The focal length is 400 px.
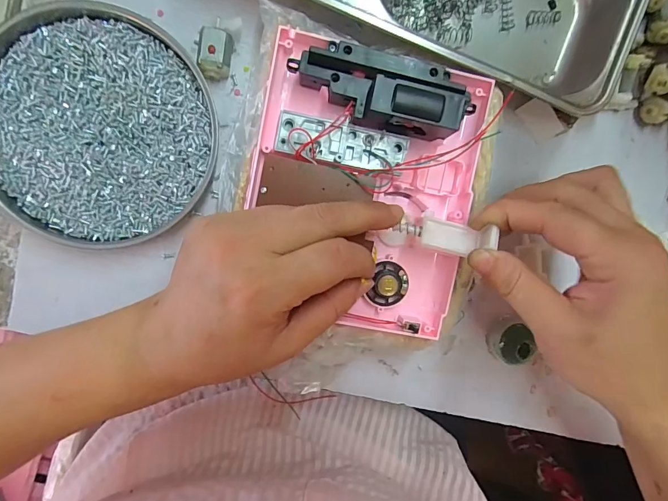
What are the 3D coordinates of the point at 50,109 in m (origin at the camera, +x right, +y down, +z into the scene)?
(-0.165, -0.083, 0.243)

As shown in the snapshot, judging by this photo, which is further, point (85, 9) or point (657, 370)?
point (85, 9)

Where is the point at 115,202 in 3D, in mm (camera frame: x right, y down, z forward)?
(-133, -29, 252)

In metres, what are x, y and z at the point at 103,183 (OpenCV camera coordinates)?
(-0.139, -0.041, 0.250)

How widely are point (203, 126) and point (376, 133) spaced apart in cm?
10.6

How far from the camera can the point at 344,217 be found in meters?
0.20

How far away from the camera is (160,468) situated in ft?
1.00

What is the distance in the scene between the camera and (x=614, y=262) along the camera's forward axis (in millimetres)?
174

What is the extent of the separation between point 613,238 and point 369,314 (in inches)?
5.52

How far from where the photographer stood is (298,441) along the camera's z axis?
30.4 cm

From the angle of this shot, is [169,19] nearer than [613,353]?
No

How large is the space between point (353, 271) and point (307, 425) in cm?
19.7

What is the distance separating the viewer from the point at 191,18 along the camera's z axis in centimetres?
25.8

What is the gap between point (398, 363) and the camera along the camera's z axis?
0.29m

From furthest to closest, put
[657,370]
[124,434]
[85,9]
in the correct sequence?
[124,434]
[85,9]
[657,370]

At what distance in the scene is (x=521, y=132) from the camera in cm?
28.2

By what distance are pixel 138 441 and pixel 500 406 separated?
27.4 centimetres

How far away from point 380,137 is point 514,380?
21.2 cm

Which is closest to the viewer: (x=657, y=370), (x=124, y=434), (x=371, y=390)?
(x=657, y=370)

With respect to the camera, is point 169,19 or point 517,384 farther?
point 517,384

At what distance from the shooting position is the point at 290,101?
0.24 metres

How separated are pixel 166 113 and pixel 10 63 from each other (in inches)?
3.38

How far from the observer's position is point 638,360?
0.583ft
